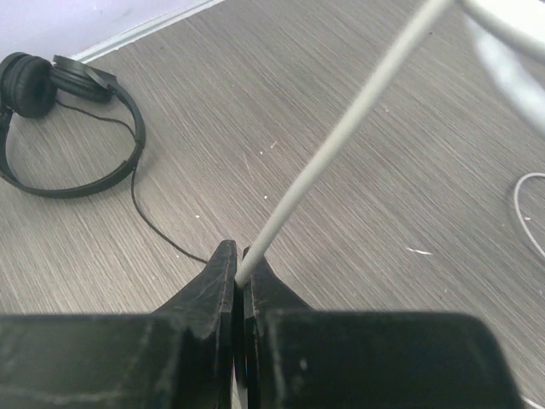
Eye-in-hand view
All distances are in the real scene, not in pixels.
Give me the direct distance from the spot at pixel (205, 42) to the spot at pixel (175, 281). Answer: 324 millimetres.
Please verify whether the lens is less than 220 millimetres from the spot at pixel (103, 199). Answer: No.
Depth difference? the spot at pixel (205, 42) vs. the spot at pixel (393, 206). Answer: 98 millimetres.
depth from camera for the spot at pixel (427, 242) Answer: 374 millimetres.
depth of the spot at pixel (43, 293) Answer: 326 millimetres.
Distance of the spot at pixel (175, 281) from camera < 800 millimetres? Answer: Yes.
